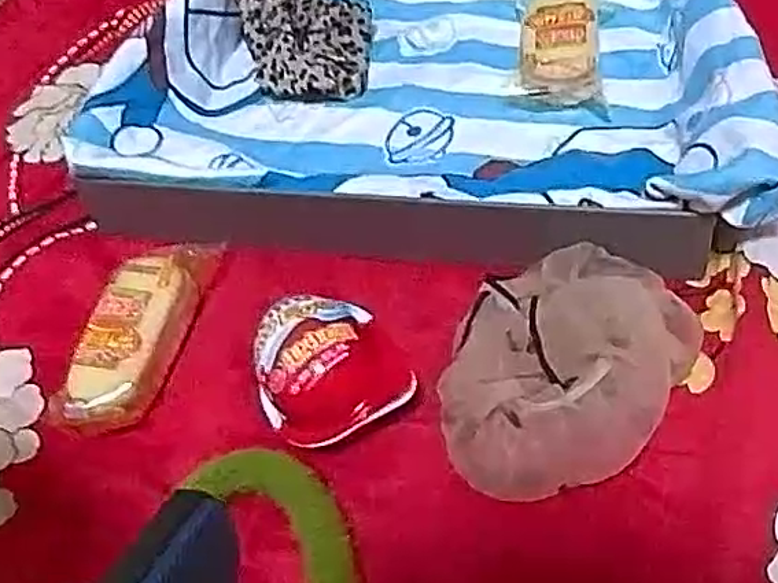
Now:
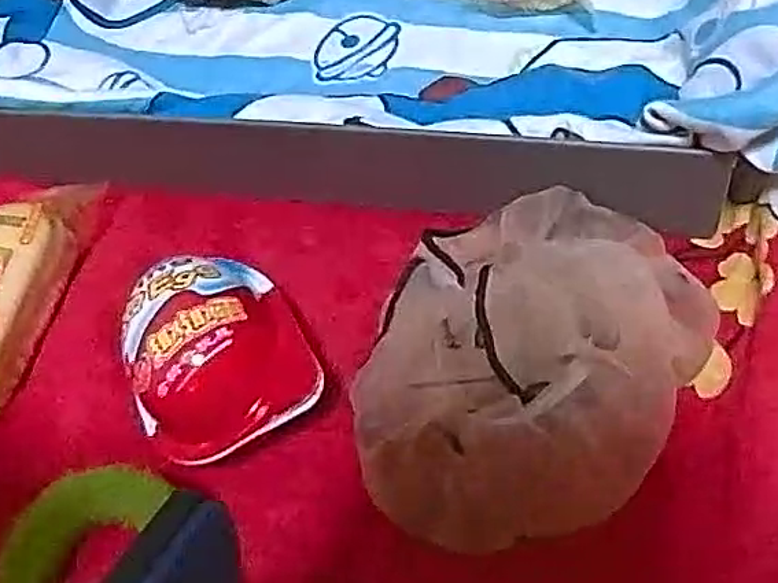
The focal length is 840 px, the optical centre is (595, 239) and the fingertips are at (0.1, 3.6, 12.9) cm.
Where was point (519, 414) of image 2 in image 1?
[560, 399]
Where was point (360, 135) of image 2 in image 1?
[432, 205]
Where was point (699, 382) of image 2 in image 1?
[689, 380]
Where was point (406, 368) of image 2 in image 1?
[478, 369]
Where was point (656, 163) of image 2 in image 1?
[657, 224]
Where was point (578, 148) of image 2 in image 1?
[598, 213]
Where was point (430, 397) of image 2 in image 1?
[495, 389]
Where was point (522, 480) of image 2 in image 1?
[563, 444]
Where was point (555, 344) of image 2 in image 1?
[586, 348]
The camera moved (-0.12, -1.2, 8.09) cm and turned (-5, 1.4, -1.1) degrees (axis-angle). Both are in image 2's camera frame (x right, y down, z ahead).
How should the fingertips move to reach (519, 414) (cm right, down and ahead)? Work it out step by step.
In image 1: (560, 399)
Lens distortion: small
With the camera's turn undone = (560, 399) rotated by (5, -1.4, 1.1) degrees = (538, 323)
Shift in y = 323 - 414 = -91 px
Pixels from centre = 323 - 239 = 84 px
Depth = (focal length * move down - pixels from centre * move ahead) / shift = (840 * (-1.2) - 84 * 8.09) / (-91) = (-1008 - 679.56) / (-91) = -1687.56 / (-91) = 18.5 cm
Right of the camera = (x - centre x) * depth / focal length = (519 - 595) * 18.5 / 840 = -1.7 cm
Down from the camera = (y - centre y) * depth / focal length = (414 - 239) * 18.5 / 840 = 3.9 cm
Offset = (right, down, depth) - fingertips = (-1.7, 3.9, 18.5) - (0.1, 3.6, 12.9) = (-1.8, 0.3, 5.6) cm
Is that point where the fingertips would close? no
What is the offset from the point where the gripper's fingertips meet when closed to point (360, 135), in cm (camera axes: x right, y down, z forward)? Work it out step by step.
In image 1: (432, 205)
Lens distortion: too large to triangulate
Estimated depth ≈ 23.9 cm
Right of the camera ≈ -6.9 cm
Down from the camera ≈ -3.1 cm
Offset = (right, down, depth) - fingertips = (-6.9, -3.1, 23.9) - (0.1, 3.6, 12.9) = (-7.0, -6.7, 11.0) cm
Is that point where the fingertips would close? no
